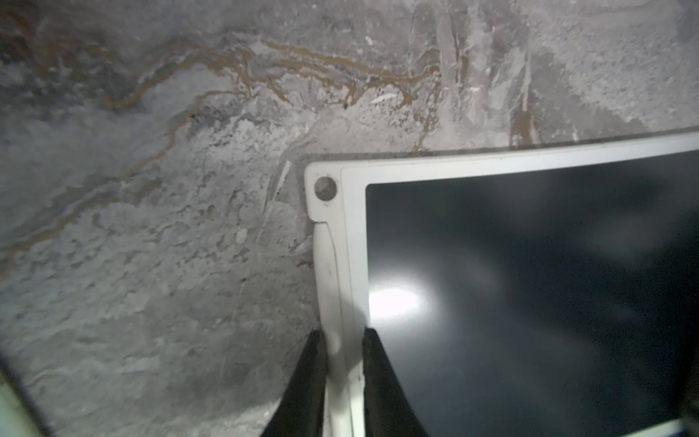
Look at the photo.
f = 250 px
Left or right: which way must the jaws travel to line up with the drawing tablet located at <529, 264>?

Right, as far as I can tell.

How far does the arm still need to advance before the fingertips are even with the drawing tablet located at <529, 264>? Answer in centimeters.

Approx. 1.7 cm.

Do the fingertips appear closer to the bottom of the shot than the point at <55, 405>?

No.

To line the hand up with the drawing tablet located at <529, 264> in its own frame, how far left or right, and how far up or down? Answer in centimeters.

The gripper should go 7.4 cm to the right and 2.4 cm up.

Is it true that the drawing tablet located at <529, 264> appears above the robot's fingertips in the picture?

Yes.

